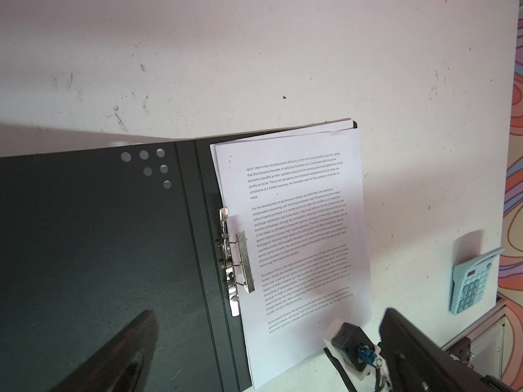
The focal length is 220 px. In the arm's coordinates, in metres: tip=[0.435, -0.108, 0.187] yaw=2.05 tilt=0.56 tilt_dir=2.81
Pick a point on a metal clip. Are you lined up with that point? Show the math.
Metal clip: pixel (246, 262)
Where the gripper would land: (196, 233)
Gap right in the picture ≈ 0.050 m
Gap up in the picture ≈ -0.033 m
Picture right, in the arm's axes = (cos(yaw), sin(yaw)) = (cos(2.05), sin(2.05)) = (-0.461, 0.887)
Picture up, in the arm's axes = (-sin(yaw), cos(yaw)) = (-0.887, -0.461)
Move = gap right × picture right + gap up × picture up = 0.050 × (-0.461, 0.887) + (-0.033) × (-0.887, -0.461) = (0.006, 0.060) m
Target = tip + move = (0.435, -0.108) + (0.006, 0.060) = (0.441, -0.048) m
Length of the move = √(0.006² + 0.060²) = 0.060 m
Lined up (within 0.02 m)? 0.060 ≥ 0.02, so no
